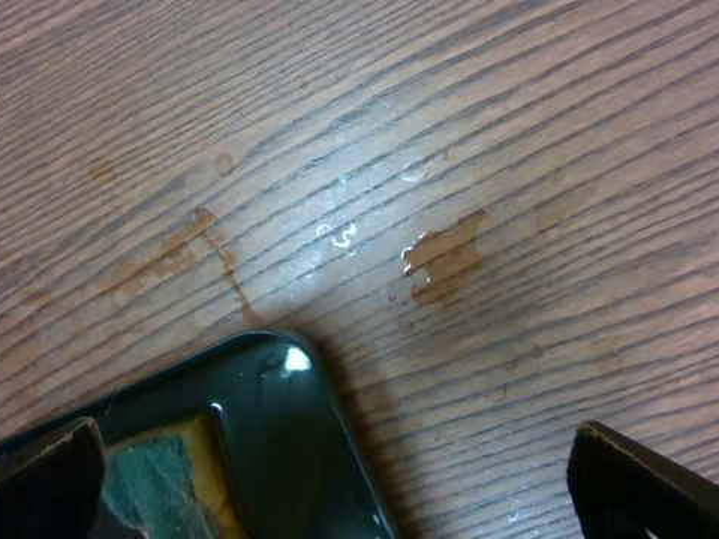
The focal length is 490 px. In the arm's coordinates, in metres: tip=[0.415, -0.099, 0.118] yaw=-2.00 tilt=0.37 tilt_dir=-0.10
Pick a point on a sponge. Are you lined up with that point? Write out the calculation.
Sponge: at (161, 472)
Going straight down, the gripper lands at: (369, 323)
Gap right in the image ~ -0.085 m
Gap up in the image ~ -0.061 m
Image right, in the arm's axes = (cos(yaw), sin(yaw)) = (cos(-2.00), sin(-2.00)) = (-0.416, -0.909)
Image up, in the arm's axes = (-sin(yaw), cos(yaw)) = (0.909, -0.416)
Move = gap right * image right + gap up * image up = -0.085 * (-0.416, -0.909) + (-0.061) * (0.909, -0.416) = (-0.020, 0.103) m
Target = tip + move = (0.415, -0.099) + (-0.020, 0.103) = (0.395, 0.004) m
Length of the move = sqrt((-0.020)**2 + 0.103**2) = 0.105 m
Lined up (within 0.02 m)? 0.105 >= 0.02, so no
